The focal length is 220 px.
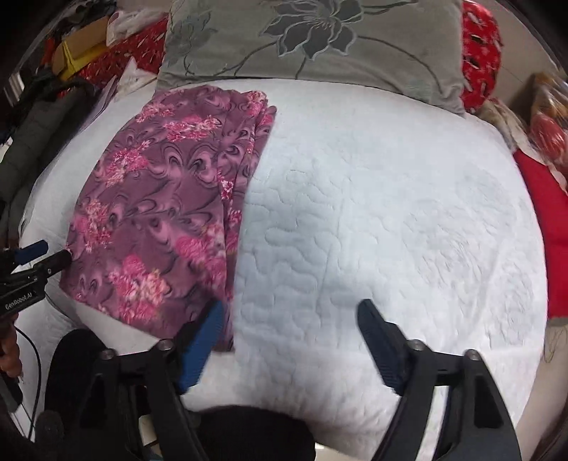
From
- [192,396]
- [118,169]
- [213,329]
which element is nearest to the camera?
[213,329]

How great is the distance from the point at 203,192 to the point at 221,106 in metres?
0.122

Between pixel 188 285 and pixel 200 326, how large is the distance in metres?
0.062

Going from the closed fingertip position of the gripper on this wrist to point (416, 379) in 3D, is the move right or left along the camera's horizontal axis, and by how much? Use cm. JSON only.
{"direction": "right", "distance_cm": 4.1}

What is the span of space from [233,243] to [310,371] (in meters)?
0.114

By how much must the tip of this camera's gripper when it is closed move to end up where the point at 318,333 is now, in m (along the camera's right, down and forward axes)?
(0.022, 0.032, 0.023)

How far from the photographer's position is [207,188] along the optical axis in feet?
0.544

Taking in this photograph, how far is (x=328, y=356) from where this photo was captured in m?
0.146

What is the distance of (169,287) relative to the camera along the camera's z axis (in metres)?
0.137

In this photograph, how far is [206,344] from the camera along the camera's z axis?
0.272 feet

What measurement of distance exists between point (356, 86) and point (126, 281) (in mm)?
414

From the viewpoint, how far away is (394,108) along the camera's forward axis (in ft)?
0.852

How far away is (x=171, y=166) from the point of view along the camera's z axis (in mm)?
167

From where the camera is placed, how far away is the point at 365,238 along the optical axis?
0.177 metres

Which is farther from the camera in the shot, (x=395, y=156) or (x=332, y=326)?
(x=395, y=156)

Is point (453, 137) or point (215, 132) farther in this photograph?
point (453, 137)

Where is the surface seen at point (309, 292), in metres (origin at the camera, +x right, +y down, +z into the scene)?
(0.017, 0.039, 0.164)

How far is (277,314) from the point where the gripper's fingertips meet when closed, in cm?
3.6

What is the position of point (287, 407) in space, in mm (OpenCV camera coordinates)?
(0, 131, 136)

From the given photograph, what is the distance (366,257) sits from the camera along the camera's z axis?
0.562 feet

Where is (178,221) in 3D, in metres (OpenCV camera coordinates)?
(-0.082, -0.015, 0.149)

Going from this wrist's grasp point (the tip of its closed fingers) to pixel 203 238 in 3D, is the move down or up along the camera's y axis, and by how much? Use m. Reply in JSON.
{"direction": "up", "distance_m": 0.039}

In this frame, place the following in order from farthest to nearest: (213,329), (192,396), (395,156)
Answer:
(395,156) > (192,396) > (213,329)

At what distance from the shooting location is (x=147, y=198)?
0.151 meters

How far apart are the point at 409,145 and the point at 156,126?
1.005 ft

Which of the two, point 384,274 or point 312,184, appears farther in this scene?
point 312,184

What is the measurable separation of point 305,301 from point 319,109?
245mm
